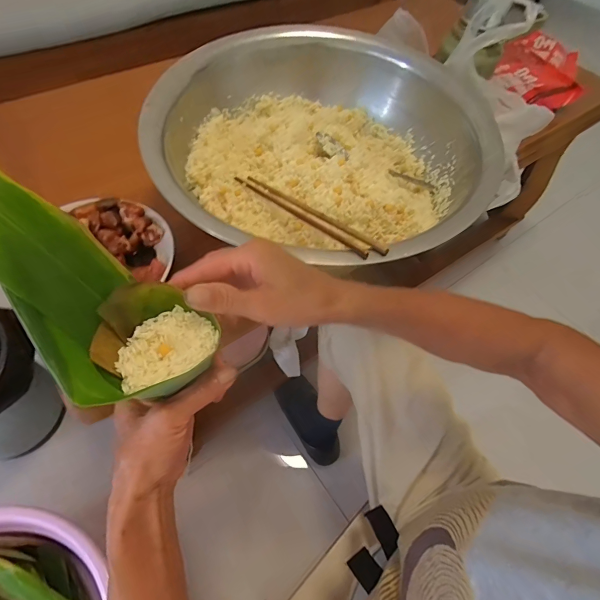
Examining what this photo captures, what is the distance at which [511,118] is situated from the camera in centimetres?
52.7

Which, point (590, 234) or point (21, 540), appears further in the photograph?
point (590, 234)

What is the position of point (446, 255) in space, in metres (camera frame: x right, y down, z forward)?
(0.422, -0.128, 1.048)

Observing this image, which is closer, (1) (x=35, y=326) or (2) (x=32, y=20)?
(1) (x=35, y=326)

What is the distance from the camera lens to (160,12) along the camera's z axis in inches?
45.53

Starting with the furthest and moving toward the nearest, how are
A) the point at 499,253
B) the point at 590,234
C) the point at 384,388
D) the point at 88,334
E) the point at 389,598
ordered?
1. the point at 499,253
2. the point at 590,234
3. the point at 384,388
4. the point at 389,598
5. the point at 88,334

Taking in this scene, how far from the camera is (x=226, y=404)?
774 millimetres

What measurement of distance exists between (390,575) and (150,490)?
8.40 inches

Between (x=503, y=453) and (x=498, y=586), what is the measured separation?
1.936 feet

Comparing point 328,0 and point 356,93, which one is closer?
point 356,93

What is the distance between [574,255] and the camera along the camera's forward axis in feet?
3.109

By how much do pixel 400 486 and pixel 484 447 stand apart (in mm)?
405

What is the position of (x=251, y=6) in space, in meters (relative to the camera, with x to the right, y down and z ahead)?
(-0.154, -0.924, 1.149)

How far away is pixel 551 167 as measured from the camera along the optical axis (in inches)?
34.42

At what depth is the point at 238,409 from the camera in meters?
0.779

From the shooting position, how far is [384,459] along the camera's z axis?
46.4cm

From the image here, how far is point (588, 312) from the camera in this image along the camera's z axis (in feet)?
3.300

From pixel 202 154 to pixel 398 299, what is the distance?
1.120 ft

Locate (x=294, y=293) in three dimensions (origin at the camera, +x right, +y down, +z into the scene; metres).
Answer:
(-0.004, -0.005, 0.253)

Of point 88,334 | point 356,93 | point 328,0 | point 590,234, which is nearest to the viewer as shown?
point 88,334

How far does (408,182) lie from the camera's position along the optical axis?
0.515 meters

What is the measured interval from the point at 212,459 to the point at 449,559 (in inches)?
23.08

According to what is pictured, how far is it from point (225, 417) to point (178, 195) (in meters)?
0.533
